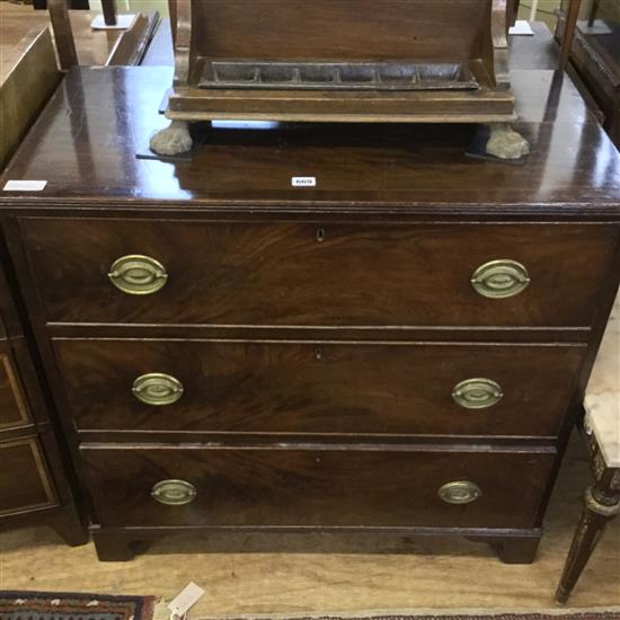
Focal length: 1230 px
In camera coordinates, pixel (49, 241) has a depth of one hundred eighty-one centimetres.
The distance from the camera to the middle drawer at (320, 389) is two hundred centimetres.
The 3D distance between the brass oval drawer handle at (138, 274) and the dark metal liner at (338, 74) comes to forty-three centimetres.
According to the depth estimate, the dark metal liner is one hundred eighty-seven centimetres from the camera.
